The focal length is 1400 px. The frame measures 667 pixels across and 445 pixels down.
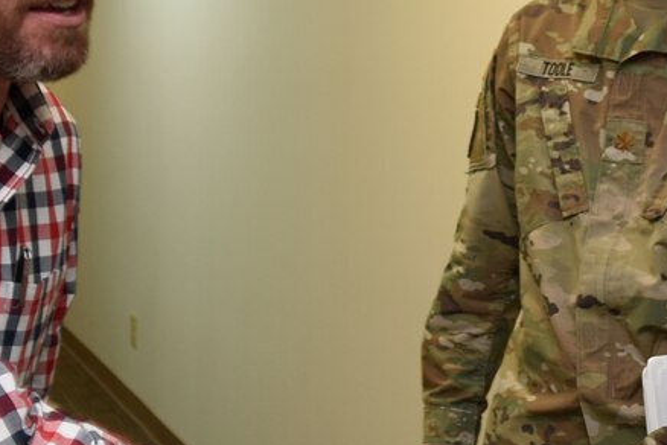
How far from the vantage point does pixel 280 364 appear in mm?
4484

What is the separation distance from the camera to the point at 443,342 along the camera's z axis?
8.05ft

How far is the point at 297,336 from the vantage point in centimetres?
436

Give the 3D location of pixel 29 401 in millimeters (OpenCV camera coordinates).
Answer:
(-301, 177, 1432)

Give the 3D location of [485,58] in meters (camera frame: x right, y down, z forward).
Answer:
(0.35, -0.37, 3.17)

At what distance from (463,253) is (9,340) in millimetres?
994

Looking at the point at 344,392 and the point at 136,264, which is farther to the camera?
the point at 136,264

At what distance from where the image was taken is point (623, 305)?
2063 mm

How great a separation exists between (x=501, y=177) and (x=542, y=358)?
0.33 metres

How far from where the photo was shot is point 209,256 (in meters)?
5.22

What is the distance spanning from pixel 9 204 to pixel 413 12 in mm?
2081

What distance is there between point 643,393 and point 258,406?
2760 mm

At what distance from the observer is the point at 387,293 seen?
3.70 metres

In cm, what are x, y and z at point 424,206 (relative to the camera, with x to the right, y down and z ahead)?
(23, -4, 347)

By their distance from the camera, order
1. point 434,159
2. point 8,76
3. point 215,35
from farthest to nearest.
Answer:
point 215,35
point 434,159
point 8,76

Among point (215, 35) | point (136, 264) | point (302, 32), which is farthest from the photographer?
point (136, 264)

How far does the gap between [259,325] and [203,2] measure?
1327 millimetres

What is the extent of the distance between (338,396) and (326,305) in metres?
0.27

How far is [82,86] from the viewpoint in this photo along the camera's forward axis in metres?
7.43

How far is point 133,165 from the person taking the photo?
6.35 meters

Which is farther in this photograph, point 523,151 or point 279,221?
point 279,221

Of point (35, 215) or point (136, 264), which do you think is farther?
point (136, 264)

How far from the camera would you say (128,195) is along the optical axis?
642cm
